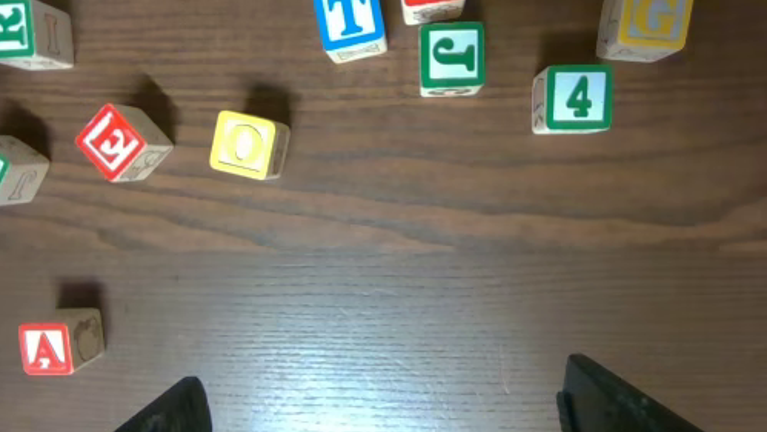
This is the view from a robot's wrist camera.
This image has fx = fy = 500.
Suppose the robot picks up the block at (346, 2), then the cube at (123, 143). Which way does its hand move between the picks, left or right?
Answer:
Left
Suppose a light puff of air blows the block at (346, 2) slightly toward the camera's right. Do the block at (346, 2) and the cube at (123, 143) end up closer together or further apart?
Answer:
Further apart
